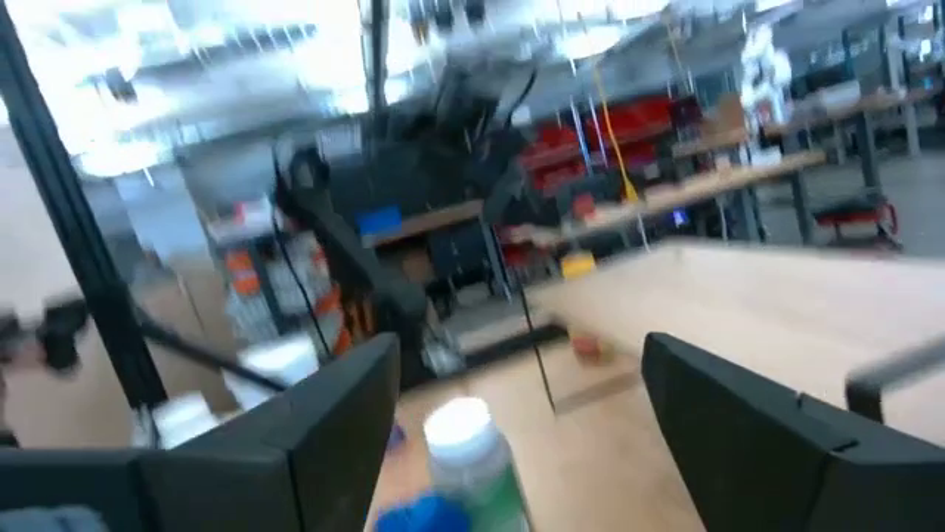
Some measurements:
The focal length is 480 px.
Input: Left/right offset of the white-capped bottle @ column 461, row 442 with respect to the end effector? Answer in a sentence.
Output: To line the gripper up with the white-capped bottle @ column 461, row 442, it needs to move 0.02 m left.
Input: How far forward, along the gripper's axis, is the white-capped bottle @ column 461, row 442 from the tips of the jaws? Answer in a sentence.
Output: The gripper's remaining advance to be level with the white-capped bottle @ column 461, row 442 is 0.17 m.
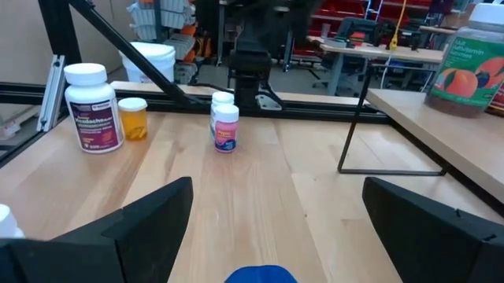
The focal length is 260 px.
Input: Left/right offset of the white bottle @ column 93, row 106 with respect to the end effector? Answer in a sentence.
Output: To line the gripper up with the white bottle @ column 93, row 106, it needs to move 0.24 m left.
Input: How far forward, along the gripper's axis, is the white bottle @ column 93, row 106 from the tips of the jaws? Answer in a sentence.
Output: The gripper's remaining advance to be level with the white bottle @ column 93, row 106 is 0.26 m.
